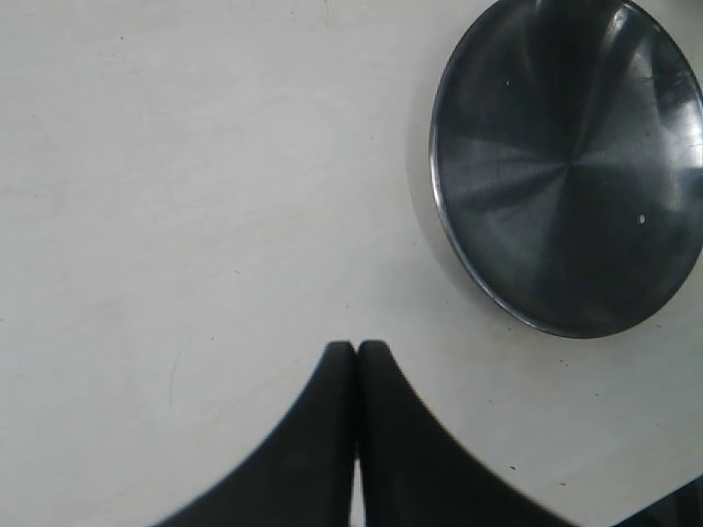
how far is it point 526,25 to point 455,165
In cm, please.

A straight line from point 526,25 to point 455,165 would be 9.1 cm long.

Depth to point 571,501, please. In cm, please.

The estimated depth of point 571,501 from the camera is 31.5 cm.

Is point 166,234 in excess of 15 cm from the lens?

yes

What depth does the camera see point 455,165 at? In cm, please.

The scene depth at point 455,165 is 29.0 cm.

Measure point 151,153 to point 166,234, straight line. In cm, please.

Point 151,153 and point 166,234 are 3.6 cm apart.

What's the depth to point 358,491? In cm, please.

Along the camera's viewing axis, point 358,491 is 10.1 cm out.

I'm wondering how far point 571,501 is from point 358,491. In cm, please.

The 3D distance between point 358,491 and point 571,501 comes to 27.0 cm.

What's the z-distance of point 314,344 from the camera? In cm, please.

The estimated depth of point 314,344 from the camera is 26.4 cm.

